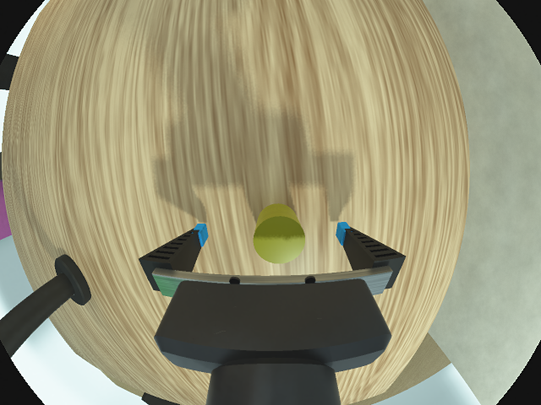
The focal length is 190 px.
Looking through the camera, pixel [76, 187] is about 14.5 centimeters away.
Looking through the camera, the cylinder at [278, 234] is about 11.5 centimeters away.
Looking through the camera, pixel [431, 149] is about 13.6 centimeters away.
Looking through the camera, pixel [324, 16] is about 11.1 centimeters away.
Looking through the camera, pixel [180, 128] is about 13.5 centimeters away.
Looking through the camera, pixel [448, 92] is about 12.1 centimeters away.
